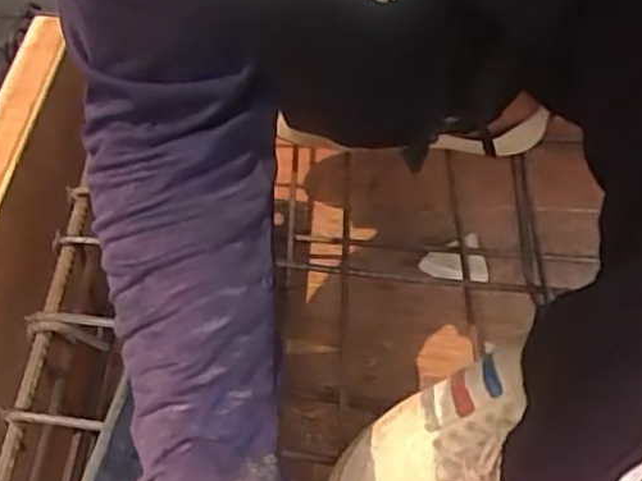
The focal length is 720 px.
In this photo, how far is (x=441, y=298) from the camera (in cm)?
67.7

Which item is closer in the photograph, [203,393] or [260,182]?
[203,393]

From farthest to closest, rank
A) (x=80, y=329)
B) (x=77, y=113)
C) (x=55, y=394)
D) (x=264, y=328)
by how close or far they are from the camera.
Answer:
(x=77, y=113) → (x=55, y=394) → (x=80, y=329) → (x=264, y=328)

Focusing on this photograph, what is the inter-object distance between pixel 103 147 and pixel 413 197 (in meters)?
0.445

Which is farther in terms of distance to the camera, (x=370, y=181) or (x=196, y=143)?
(x=370, y=181)

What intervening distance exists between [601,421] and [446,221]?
1.277ft

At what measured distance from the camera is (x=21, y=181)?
22.49 inches

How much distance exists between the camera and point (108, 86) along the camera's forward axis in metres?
0.342

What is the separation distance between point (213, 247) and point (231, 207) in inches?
1.00

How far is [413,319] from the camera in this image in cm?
66.8

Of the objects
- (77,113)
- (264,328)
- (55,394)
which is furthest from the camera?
(77,113)

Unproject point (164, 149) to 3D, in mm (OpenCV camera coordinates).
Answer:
(-78, -46, 349)

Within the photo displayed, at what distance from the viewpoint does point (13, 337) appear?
554 mm

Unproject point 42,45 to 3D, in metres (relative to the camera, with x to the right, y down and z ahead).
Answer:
(-0.272, -0.192, 0.662)

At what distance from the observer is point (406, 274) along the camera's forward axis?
684mm

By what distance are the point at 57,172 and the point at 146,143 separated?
1.049 ft

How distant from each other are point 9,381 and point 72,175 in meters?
0.199

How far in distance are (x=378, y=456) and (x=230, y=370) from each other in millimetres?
169

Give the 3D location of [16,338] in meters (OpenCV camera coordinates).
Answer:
(-0.245, 0.079, 0.557)

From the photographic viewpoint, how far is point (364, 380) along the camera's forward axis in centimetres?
62.8

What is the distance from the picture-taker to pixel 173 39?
1.063ft

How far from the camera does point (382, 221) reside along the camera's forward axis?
73.8 centimetres

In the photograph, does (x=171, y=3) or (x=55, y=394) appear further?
(x=55, y=394)
